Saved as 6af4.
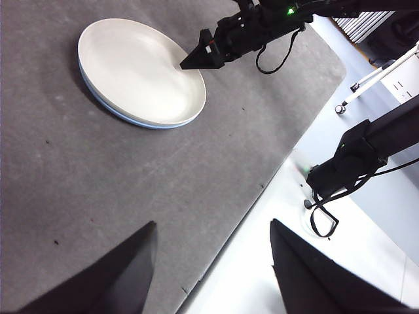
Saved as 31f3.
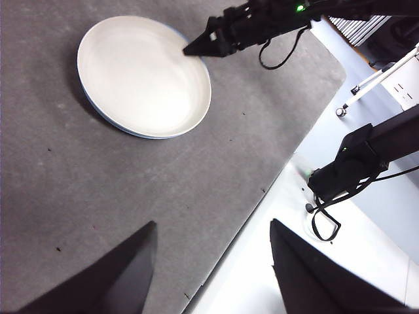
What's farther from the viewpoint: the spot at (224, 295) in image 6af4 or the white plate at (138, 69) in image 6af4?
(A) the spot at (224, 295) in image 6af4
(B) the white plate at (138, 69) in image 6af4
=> B
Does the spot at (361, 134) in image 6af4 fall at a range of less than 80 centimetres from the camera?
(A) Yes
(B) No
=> A
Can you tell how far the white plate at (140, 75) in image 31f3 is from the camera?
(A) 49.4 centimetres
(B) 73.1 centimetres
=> A
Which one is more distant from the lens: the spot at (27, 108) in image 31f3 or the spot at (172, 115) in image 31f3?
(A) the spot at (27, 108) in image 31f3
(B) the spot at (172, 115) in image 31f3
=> B
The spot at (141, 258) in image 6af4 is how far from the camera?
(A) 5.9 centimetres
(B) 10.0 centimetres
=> B
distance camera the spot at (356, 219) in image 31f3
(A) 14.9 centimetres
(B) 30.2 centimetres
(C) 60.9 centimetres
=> C
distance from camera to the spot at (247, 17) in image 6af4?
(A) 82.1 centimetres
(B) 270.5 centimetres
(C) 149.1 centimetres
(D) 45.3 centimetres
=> D
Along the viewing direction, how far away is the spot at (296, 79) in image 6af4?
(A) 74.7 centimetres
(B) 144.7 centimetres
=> A
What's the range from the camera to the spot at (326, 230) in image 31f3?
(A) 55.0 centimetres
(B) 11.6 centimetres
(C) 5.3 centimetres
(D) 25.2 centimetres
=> A
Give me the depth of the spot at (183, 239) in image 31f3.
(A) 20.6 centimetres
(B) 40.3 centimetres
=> B
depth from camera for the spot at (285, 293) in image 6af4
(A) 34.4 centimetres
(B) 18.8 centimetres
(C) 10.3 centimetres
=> C
